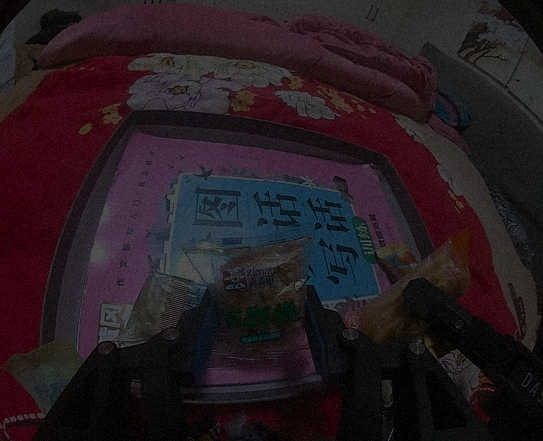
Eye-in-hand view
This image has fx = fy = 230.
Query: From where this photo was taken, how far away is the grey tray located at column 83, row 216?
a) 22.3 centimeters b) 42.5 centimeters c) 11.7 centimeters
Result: c)
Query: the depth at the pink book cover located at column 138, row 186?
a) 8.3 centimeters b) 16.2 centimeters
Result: b)
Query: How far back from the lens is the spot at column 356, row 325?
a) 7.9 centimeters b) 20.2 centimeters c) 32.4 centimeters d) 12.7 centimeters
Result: d)
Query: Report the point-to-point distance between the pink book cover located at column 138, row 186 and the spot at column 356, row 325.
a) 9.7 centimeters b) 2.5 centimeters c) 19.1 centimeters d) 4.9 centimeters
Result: c)
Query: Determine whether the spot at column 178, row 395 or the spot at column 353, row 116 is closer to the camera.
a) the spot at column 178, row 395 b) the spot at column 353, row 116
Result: a)
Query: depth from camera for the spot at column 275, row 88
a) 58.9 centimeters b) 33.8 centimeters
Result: b)
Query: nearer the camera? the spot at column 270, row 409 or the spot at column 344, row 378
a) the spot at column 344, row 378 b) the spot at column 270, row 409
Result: a)
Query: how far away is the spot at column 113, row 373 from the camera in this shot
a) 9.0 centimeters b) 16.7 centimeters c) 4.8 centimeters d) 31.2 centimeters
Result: c)
